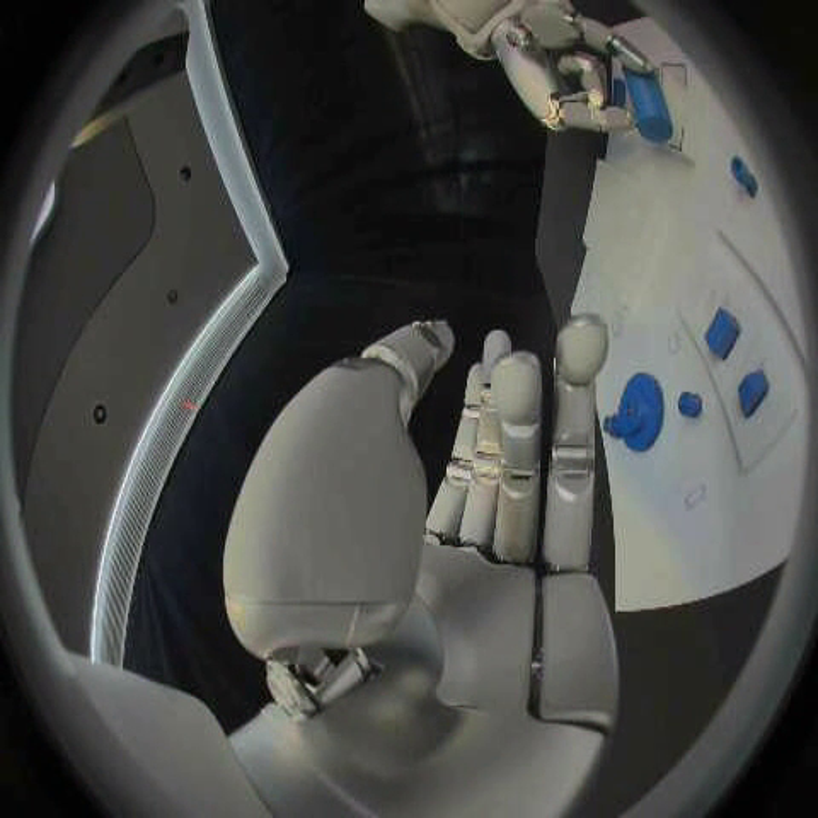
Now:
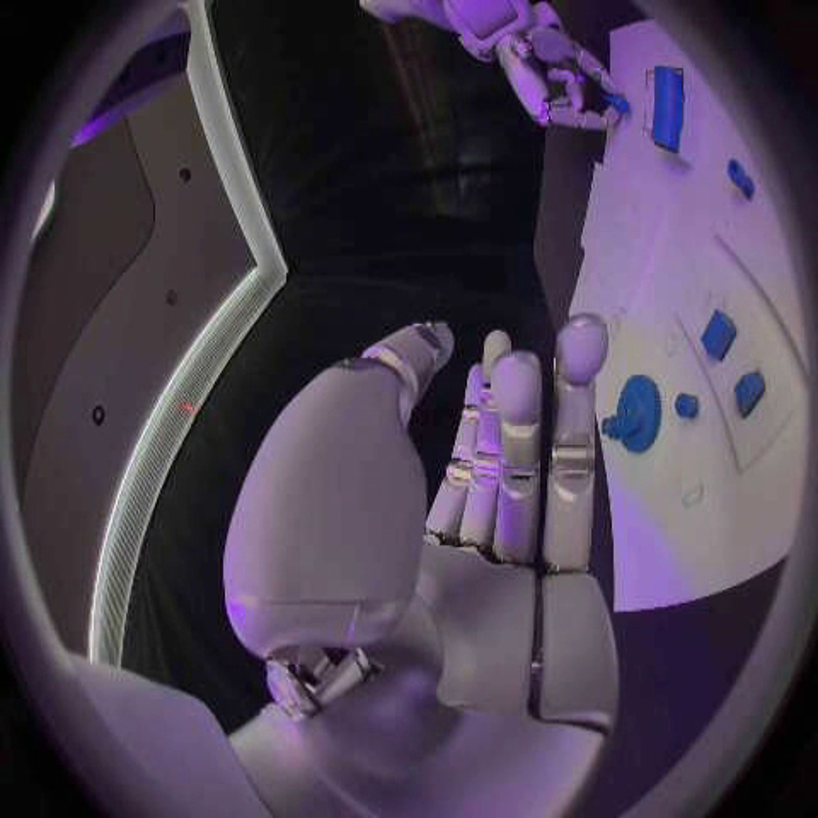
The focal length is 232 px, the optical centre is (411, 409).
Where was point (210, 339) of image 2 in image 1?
[211, 339]
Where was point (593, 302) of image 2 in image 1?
[595, 301]
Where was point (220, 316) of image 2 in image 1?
[221, 315]
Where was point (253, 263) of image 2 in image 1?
[254, 261]
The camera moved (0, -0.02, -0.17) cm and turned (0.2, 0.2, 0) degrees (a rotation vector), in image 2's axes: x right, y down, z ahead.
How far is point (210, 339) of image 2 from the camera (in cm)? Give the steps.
Same point in image 1: (211, 339)
Lens distortion: too large to triangulate
Depth ≈ 109.5 cm
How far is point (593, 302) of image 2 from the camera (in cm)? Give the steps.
Same point in image 1: (595, 301)
Lens distortion: too large to triangulate
Depth ≈ 25.4 cm
